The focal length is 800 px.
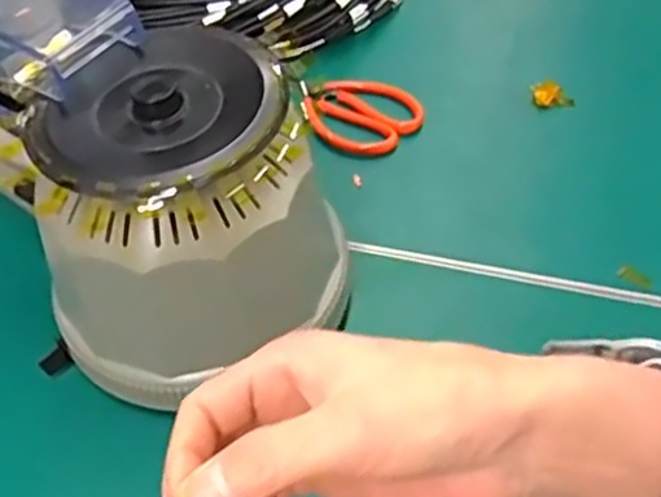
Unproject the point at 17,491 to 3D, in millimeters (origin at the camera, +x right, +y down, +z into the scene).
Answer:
(-153, 118, 399)

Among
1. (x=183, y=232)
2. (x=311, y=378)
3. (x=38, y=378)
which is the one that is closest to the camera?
(x=311, y=378)

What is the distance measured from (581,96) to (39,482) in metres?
0.43

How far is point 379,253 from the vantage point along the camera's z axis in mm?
481

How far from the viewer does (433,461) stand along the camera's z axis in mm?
245

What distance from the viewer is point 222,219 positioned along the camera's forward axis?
0.35 metres

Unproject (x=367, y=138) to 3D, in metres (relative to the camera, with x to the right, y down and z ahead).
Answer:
(0.025, -0.076, 0.550)

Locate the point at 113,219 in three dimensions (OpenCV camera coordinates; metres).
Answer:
(-0.095, -0.013, 0.350)

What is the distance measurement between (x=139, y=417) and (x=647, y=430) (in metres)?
0.25

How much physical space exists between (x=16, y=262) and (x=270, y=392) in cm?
27.3

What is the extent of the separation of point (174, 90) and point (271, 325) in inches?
5.49

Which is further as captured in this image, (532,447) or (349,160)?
(349,160)

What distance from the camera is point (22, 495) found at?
15.69 inches

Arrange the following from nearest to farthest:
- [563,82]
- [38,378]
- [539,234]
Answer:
[38,378], [539,234], [563,82]

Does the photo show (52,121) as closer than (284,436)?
No

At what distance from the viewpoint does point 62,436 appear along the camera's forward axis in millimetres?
414

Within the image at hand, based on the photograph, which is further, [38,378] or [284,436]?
[38,378]

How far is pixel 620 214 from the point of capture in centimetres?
55.2

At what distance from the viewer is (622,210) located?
1.808 feet

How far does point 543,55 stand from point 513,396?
0.42m

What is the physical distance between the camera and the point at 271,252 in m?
0.43

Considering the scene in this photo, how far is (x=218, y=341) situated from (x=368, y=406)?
199mm

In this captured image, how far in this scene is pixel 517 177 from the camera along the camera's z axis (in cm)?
54.3
